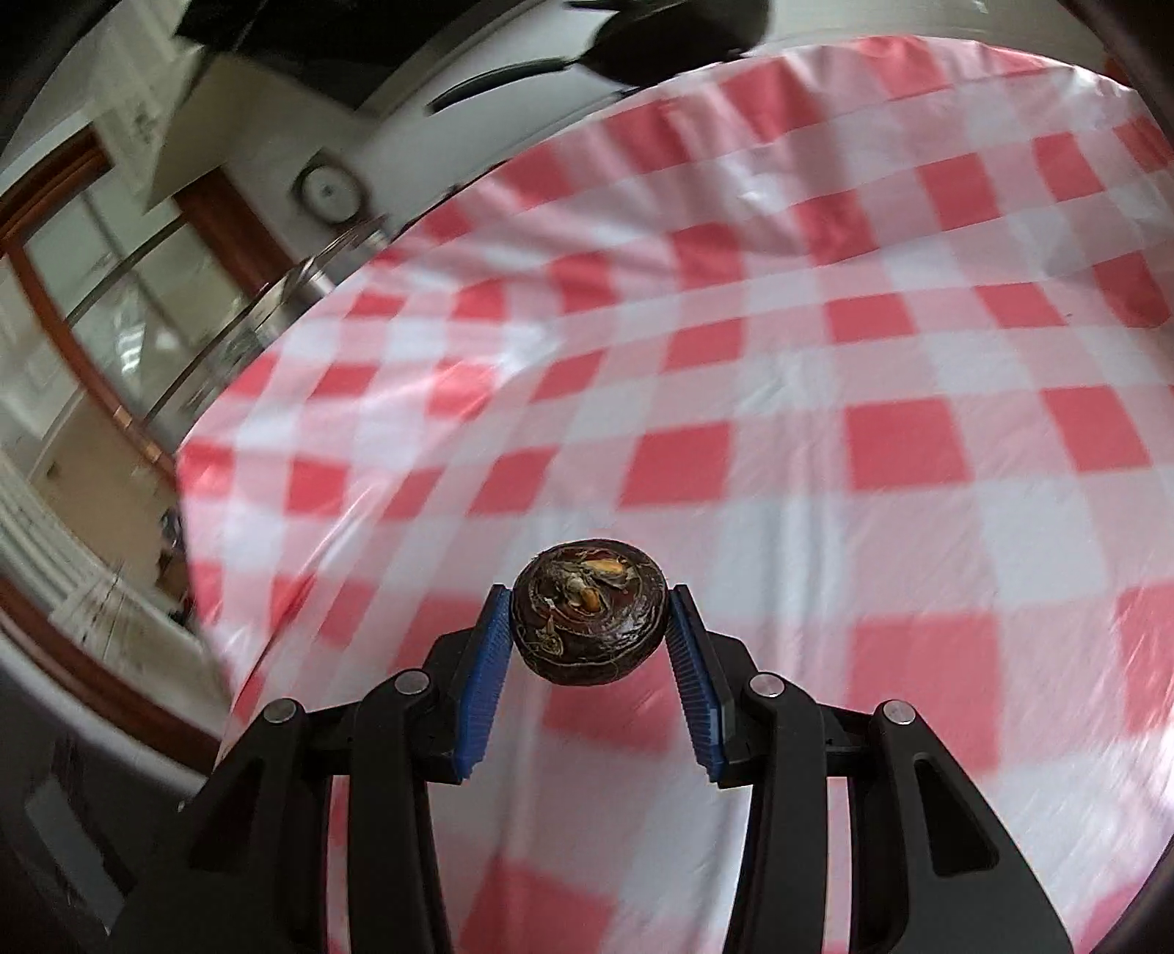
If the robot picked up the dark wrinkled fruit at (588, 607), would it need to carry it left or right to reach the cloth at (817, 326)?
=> right
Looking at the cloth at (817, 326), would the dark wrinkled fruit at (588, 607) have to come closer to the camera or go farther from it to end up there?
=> farther
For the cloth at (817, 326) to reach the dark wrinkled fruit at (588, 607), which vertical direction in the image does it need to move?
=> down
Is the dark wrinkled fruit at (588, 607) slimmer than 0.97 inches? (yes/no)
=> no
